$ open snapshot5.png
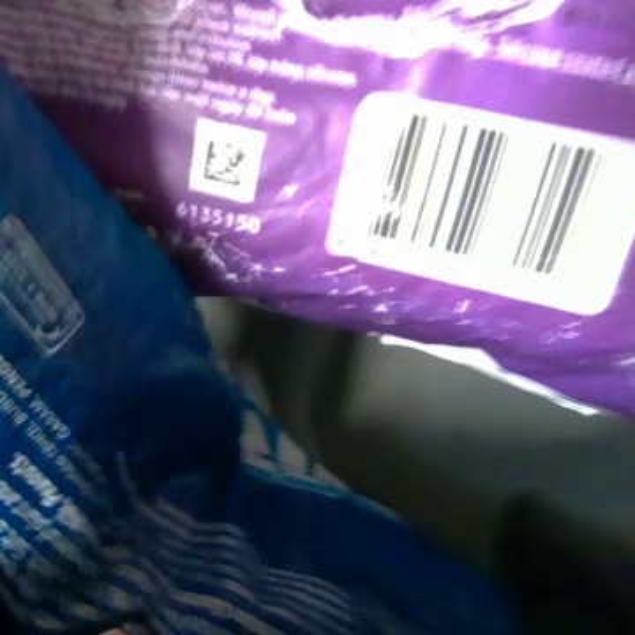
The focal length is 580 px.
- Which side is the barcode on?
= right
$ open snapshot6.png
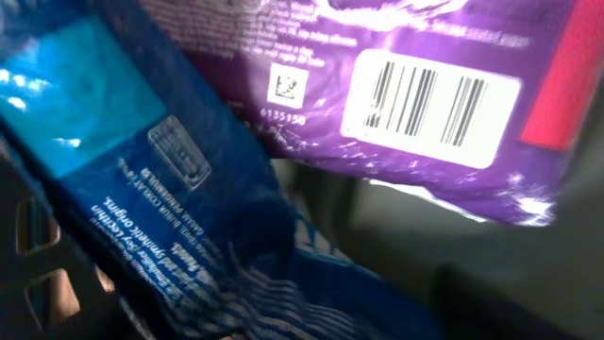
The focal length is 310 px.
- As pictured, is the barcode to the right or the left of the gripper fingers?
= right
